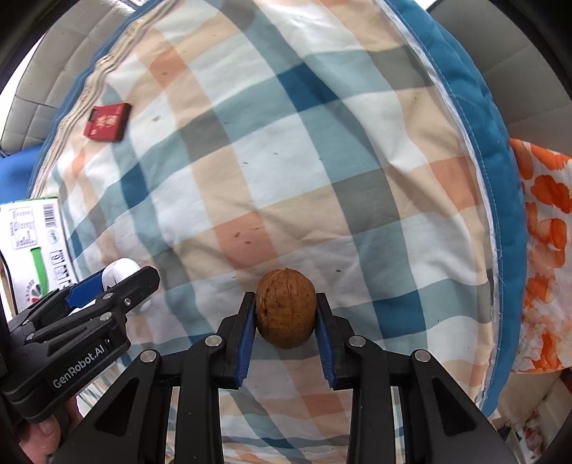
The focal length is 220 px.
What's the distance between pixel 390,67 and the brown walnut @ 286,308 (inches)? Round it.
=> Around 5 inches.
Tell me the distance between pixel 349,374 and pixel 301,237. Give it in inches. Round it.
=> Around 3 inches.
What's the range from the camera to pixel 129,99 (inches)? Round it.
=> Around 5 inches.
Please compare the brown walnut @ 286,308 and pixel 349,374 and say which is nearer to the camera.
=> Pixel 349,374.
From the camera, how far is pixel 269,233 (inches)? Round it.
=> Around 5 inches.
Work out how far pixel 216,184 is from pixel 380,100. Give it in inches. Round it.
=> Around 4 inches.
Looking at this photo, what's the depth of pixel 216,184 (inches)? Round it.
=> Around 5 inches.
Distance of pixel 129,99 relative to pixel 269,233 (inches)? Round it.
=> Around 7 inches.
